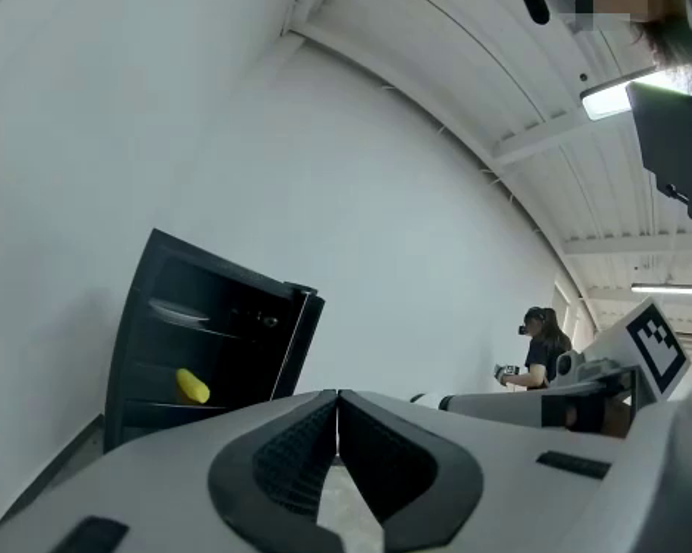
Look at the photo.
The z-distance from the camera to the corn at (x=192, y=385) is 46 cm.
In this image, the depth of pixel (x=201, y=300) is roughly 56 cm.
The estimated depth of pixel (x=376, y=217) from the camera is 134 cm.
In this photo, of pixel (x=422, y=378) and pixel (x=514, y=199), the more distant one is pixel (x=514, y=199).
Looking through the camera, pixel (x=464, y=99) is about 138 cm away.
